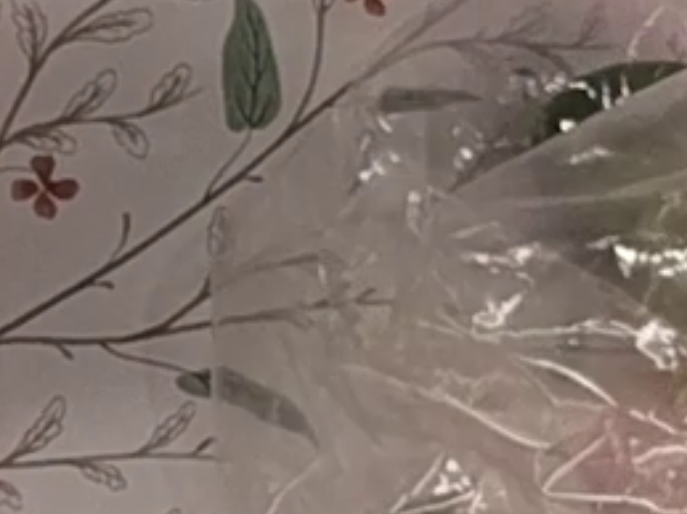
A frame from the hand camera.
Operator: Which one is deeper in the image, the spot at column 25, row 472 or the spot at column 515, row 221?
Robot: the spot at column 515, row 221
Operator: Estimate the camera's range to the spot at column 539, row 96. Answer in m. Roughly is fine.
Robot: approximately 0.22 metres
Operator: Measure the spot at column 515, row 221 to the spot at column 80, row 205, straight line. Answer in m. Roughly is fine.
Robot: approximately 0.10 metres
Operator: Guess how far the spot at column 385, row 274 is from the lens. Answer in m. Roughly is fine.
Robot: approximately 0.20 metres
